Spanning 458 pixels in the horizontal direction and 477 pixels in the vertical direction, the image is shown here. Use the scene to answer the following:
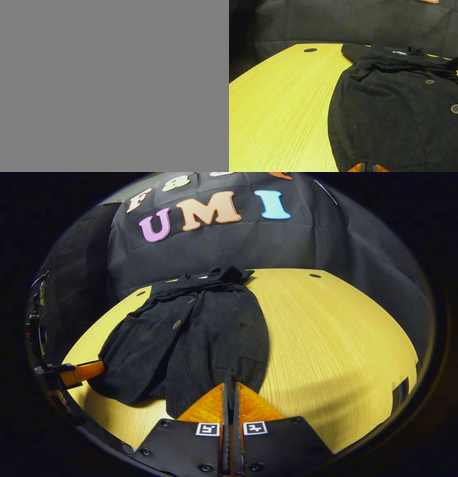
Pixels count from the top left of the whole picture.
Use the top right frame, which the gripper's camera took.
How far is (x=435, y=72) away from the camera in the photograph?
0.32 meters

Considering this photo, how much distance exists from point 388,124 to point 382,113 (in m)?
0.03

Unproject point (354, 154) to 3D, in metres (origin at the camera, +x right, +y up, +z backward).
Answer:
(0.010, -0.084, -0.143)

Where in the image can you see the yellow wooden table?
(261, 122)

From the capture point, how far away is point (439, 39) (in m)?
0.60

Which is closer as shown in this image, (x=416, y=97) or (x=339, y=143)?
(x=339, y=143)

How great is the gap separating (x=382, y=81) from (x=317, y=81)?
137 mm

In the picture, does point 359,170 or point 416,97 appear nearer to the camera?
point 359,170

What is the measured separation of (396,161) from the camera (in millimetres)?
129

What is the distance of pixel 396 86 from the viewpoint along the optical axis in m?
0.26

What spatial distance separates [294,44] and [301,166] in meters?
0.85

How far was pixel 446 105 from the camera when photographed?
0.671ft

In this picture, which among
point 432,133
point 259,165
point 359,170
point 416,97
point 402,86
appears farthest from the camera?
point 402,86

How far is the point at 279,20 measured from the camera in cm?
76.3

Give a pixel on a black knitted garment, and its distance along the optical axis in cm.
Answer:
(417, 122), 17.7 cm

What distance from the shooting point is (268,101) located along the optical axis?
0.804 ft

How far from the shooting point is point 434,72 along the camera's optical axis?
0.32 m

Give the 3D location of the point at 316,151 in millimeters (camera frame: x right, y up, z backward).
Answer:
(-34, -84, -152)

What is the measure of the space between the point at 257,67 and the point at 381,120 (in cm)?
42.5
